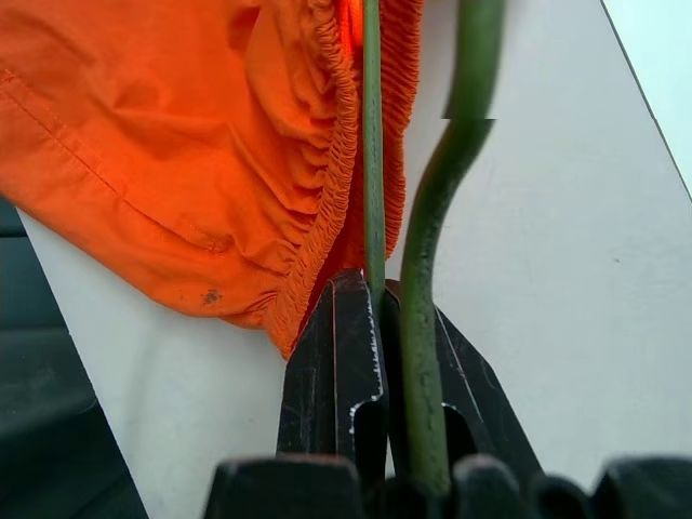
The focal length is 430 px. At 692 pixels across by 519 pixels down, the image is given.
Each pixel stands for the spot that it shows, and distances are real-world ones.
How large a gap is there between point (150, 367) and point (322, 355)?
0.162 m

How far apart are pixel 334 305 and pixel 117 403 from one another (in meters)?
0.170

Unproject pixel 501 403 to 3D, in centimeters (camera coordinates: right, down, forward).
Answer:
(2.3, 2.2, 6.2)

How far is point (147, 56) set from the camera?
205 mm

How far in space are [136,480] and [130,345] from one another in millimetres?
62

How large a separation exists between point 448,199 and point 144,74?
0.635ft

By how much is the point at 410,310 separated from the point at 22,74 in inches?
8.68

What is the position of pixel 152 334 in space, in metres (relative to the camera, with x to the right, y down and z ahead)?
(-0.088, 0.037, 0.199)

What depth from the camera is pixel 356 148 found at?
10.0 centimetres

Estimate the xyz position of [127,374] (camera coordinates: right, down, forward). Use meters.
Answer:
(-0.099, 0.056, 0.196)

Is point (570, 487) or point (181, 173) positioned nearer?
point (570, 487)

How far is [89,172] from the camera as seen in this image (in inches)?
7.64

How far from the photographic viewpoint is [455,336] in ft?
0.228

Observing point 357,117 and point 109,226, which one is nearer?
point 357,117

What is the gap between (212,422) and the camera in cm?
20.2

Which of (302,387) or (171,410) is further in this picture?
(171,410)

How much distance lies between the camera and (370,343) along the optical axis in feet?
0.215

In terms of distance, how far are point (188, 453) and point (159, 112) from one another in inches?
6.30

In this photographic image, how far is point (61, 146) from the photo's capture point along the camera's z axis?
195 mm

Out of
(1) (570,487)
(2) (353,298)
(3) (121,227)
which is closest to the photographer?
(1) (570,487)

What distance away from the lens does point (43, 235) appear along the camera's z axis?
19.5 cm

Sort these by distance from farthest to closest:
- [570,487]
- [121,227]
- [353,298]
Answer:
1. [121,227]
2. [353,298]
3. [570,487]

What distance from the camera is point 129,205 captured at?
19.1 cm
